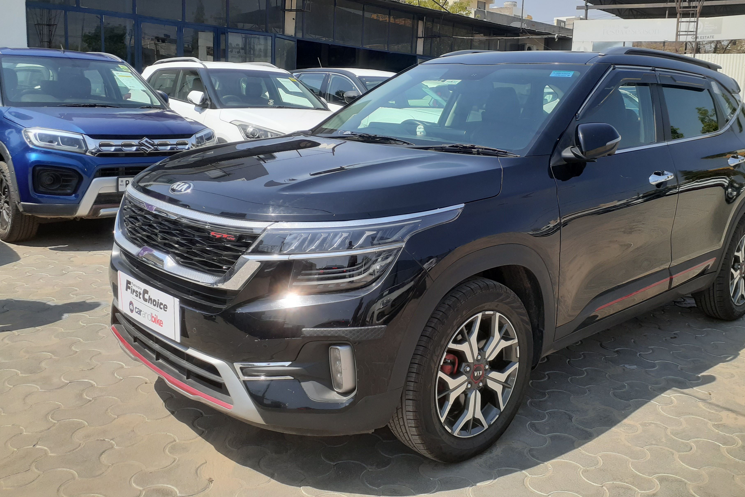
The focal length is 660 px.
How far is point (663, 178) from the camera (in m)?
3.291
